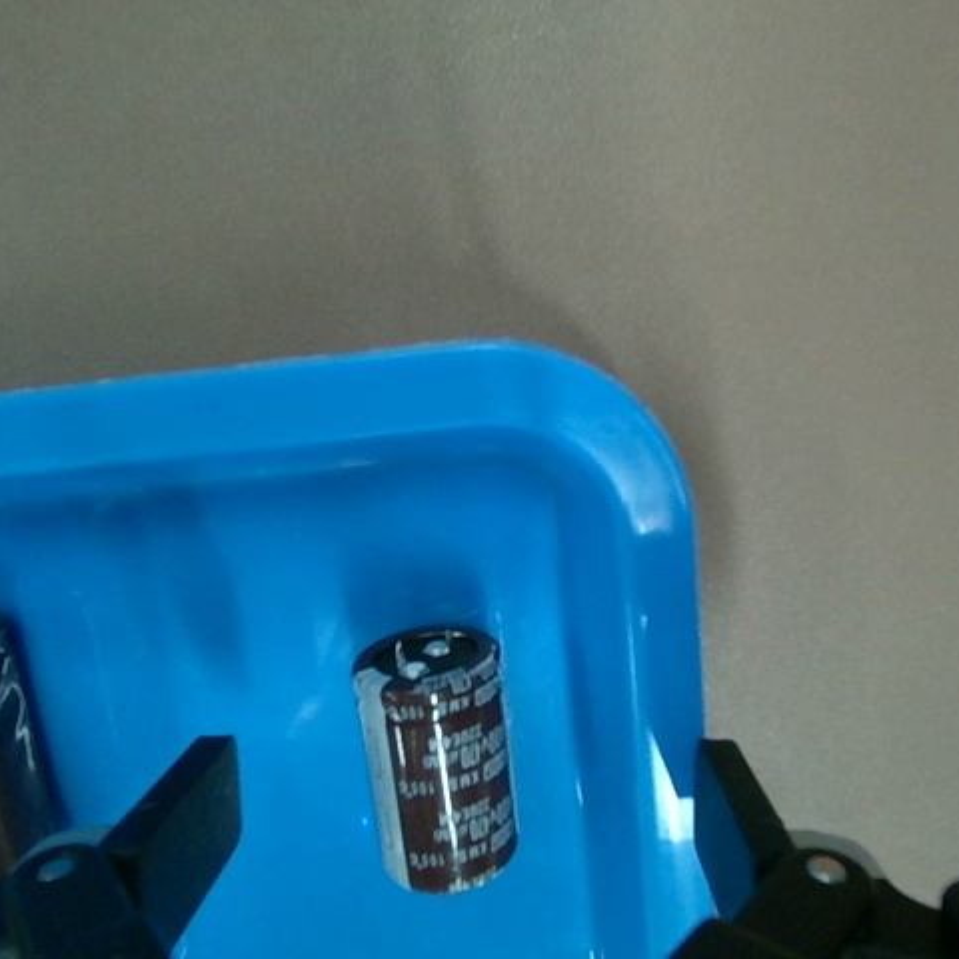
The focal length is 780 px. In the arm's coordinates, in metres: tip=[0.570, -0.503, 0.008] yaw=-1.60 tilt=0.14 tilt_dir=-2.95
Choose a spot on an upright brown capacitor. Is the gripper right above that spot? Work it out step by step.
Upright brown capacitor: at (440, 756)
Going straight down, the gripper lands at: (467, 780)
Offset right in the picture: about -0.003 m
Offset up in the picture: about 0.016 m
Picture right, in the arm's axes = (cos(yaw), sin(yaw)) = (cos(-1.60), sin(-1.60)) = (-0.029, -1.000)
Picture up, in the arm's axes = (-sin(yaw), cos(yaw)) = (1.000, -0.029)
Move = offset right * picture right + offset up * picture up = -0.003 * (-0.029, -1.000) + 0.016 * (1.000, -0.029) = (0.016, 0.003) m
Target = tip + move = (0.570, -0.503) + (0.016, 0.003) = (0.586, -0.500) m
Length of the move = sqrt(0.016^2 + 0.003^2) = 0.016 m
Lined up (within 0.02 m)? 0.016 < 0.02, so yes
